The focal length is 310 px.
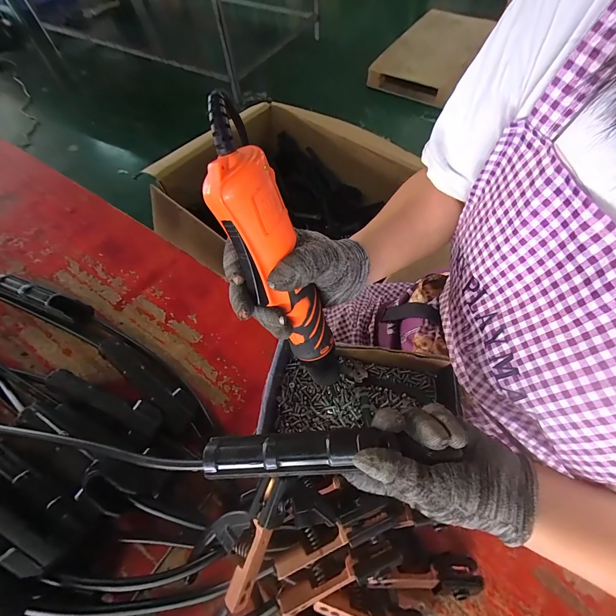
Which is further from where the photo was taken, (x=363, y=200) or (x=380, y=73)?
(x=380, y=73)

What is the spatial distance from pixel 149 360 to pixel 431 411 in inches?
13.04

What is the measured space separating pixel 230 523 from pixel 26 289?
424 millimetres

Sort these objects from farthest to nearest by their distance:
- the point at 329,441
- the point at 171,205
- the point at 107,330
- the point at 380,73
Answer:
the point at 380,73, the point at 171,205, the point at 107,330, the point at 329,441

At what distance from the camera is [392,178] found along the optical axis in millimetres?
983

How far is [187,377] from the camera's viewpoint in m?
0.396

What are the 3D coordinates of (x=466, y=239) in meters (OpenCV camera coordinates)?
(0.147, -0.064, 0.290)

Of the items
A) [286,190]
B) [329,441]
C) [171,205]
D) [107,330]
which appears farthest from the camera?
[286,190]

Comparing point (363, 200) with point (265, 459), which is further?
point (363, 200)

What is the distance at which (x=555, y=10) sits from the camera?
0.633 ft

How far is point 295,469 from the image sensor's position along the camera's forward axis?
24.2 centimetres

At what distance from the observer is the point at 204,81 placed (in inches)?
66.50

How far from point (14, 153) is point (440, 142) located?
80.1cm

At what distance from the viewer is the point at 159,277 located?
47.2 cm

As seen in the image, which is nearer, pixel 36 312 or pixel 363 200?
pixel 36 312

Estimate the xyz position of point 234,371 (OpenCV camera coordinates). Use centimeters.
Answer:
(-9.4, 8.2, 40.1)

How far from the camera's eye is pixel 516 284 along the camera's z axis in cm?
23.5

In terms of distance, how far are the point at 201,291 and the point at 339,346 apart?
8.86 inches

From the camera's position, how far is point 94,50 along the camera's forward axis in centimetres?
199.0

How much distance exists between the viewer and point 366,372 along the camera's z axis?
0.374m

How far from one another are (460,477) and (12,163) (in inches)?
35.15

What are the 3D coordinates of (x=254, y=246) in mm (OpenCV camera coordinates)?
(-35, -40, 205)

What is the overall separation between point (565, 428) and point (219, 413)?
0.326 meters
